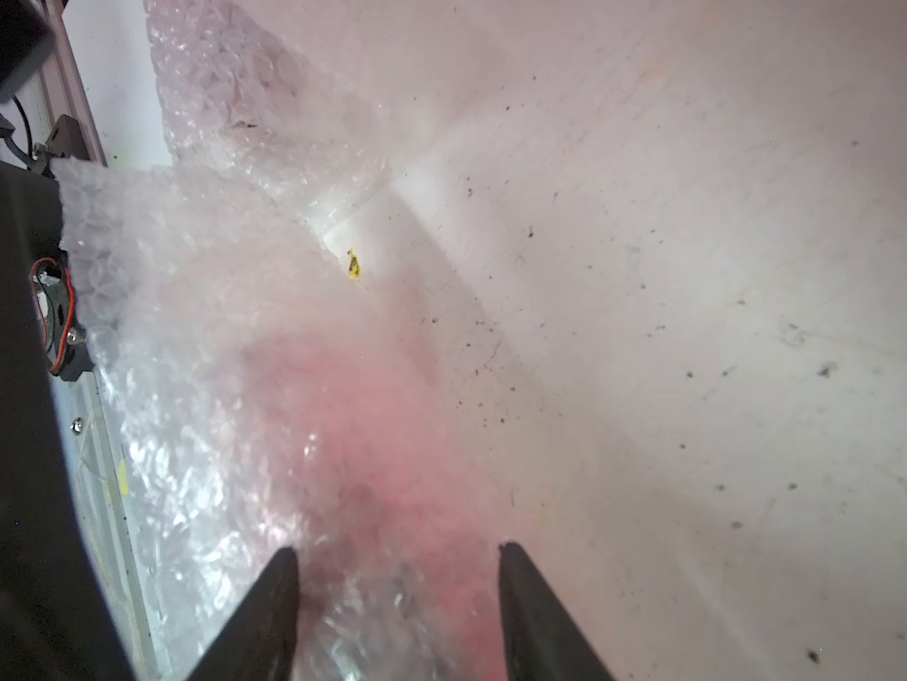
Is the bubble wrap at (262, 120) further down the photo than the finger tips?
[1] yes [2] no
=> [2] no
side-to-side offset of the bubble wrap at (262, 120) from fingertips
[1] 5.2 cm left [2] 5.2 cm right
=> [1] 5.2 cm left
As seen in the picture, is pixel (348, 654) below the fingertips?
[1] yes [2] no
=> [1] yes
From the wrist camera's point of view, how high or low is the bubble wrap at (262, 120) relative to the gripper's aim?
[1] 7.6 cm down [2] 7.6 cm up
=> [2] 7.6 cm up
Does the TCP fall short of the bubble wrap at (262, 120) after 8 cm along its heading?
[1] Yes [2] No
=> [1] Yes
